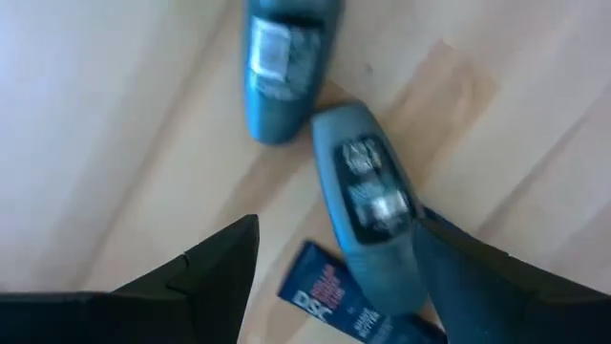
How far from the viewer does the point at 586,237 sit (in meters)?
0.210

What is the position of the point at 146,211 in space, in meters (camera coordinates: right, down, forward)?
(-0.114, 0.026, 0.216)

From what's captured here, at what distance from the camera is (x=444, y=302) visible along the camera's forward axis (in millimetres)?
86

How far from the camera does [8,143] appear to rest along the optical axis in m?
0.206

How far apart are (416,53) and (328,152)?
0.271ft

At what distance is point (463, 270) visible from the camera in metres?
0.077

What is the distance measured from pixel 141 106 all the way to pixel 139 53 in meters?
0.032

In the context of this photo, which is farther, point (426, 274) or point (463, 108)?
point (463, 108)

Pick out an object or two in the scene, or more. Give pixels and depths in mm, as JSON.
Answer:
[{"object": "blue packet", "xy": [328, 296], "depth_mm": 217}]

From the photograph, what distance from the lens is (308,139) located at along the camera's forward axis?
0.655 feet

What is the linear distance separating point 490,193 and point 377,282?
0.325 ft

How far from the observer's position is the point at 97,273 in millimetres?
230

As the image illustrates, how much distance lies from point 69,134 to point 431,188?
0.800 ft

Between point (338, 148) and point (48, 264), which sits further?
point (48, 264)

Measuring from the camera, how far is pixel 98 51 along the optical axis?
0.624 feet

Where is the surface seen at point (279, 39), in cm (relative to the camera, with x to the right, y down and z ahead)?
(-1.4, -6.7, 15.3)

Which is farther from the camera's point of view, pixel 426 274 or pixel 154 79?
pixel 154 79

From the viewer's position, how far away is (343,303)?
0.710ft
